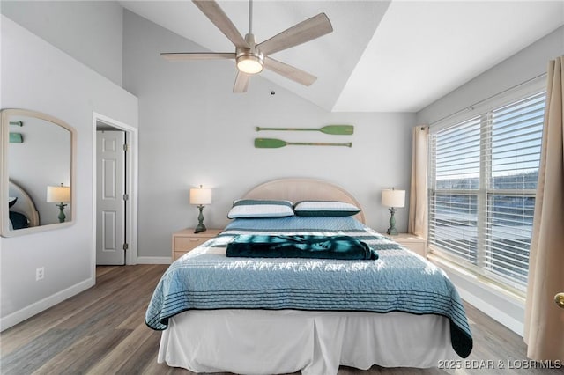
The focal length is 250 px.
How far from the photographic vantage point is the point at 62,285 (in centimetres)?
245

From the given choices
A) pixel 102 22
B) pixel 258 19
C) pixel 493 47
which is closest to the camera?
pixel 493 47

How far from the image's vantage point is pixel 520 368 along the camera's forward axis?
1.59 m

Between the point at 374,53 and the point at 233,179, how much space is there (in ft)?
7.64

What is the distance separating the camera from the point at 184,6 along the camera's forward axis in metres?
2.93

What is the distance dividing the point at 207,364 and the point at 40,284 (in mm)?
1879

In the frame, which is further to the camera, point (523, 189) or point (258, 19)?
point (258, 19)

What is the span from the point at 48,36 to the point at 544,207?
456 centimetres

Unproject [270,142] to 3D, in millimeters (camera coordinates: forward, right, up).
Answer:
(3539, -157, 647)

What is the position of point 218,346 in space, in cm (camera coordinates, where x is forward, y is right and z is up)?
(150, -39, -96)

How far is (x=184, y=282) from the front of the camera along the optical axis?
1.49 meters

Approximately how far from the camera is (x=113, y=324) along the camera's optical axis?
2039 mm

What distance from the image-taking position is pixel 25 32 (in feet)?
6.81

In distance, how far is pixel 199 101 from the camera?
3578 millimetres

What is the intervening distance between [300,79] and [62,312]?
2.97 m

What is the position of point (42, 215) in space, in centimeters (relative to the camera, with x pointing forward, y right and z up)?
(226, -218, -25)

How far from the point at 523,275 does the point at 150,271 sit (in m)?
3.91

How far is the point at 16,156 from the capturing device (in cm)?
204

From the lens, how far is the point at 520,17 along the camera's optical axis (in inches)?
63.1

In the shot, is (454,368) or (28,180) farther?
(28,180)

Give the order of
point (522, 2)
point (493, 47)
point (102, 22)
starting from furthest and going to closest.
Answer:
point (102, 22) > point (493, 47) > point (522, 2)

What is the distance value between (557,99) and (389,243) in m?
1.41

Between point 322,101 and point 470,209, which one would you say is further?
point 322,101
